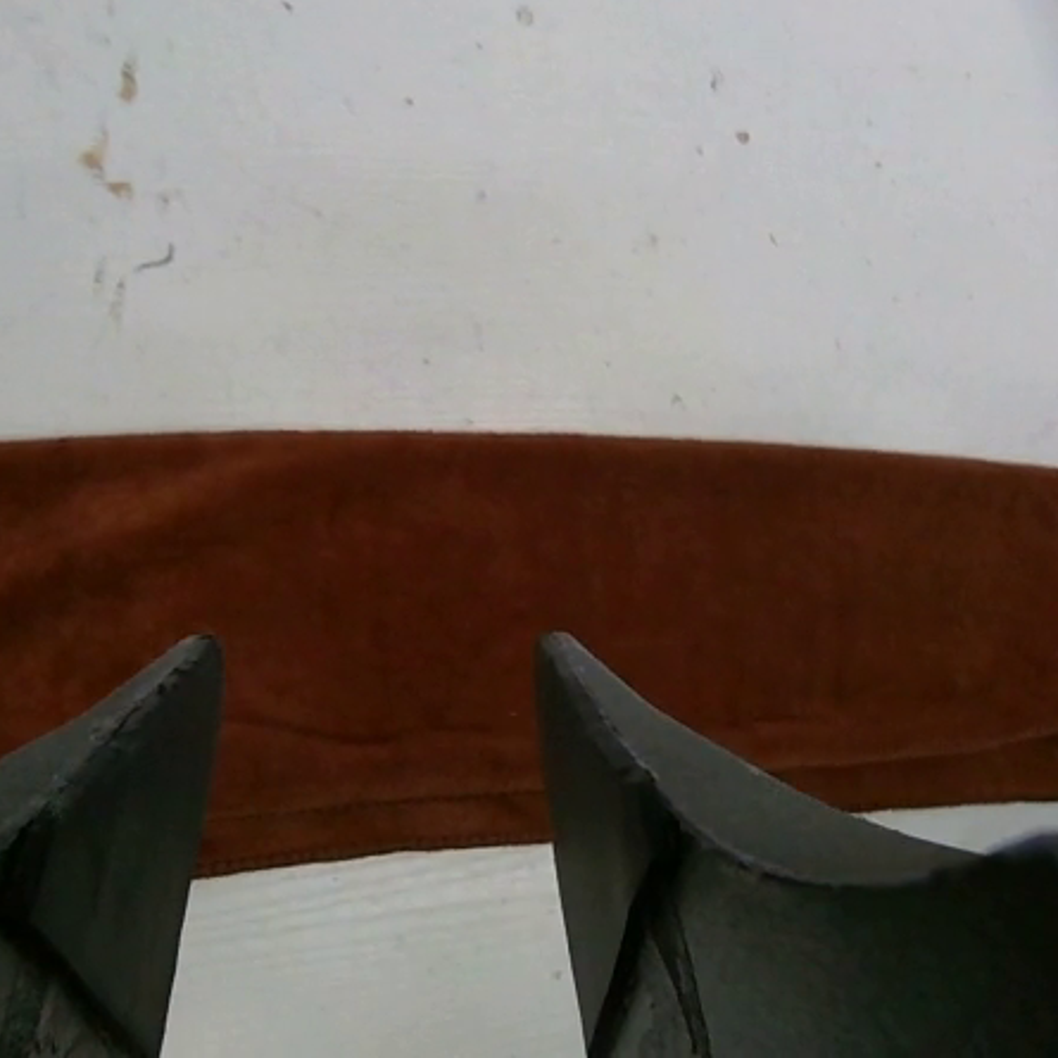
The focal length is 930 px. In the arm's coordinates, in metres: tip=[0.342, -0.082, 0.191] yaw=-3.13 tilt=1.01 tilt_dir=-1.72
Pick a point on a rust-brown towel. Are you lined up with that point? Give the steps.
Rust-brown towel: at (895, 628)
Where the gripper would land, going straight down: (272, 639)
Offset right in the image ≈ 0.258 m
Offset up in the image ≈ 0.003 m
Image right, in the arm's axes = (cos(yaw), sin(yaw)) = (cos(-3.13), sin(-3.13)) = (-1.000, -0.012)
Image up, in the arm's axes = (-sin(yaw), cos(yaw)) = (0.012, -1.000)
Move = offset right * image right + offset up * image up = 0.258 * (-1.000, -0.012) + 0.003 * (0.012, -1.000) = (-0.258, -0.006) m
New position = tip + move = (0.342, -0.082) + (-0.258, -0.006) = (0.084, -0.088) m
Distance to move = sqrt((-0.258)^2 + (-0.006)^2) = 0.258 m
Lined up (within 0.02 m)? 0.258 >= 0.02, so no
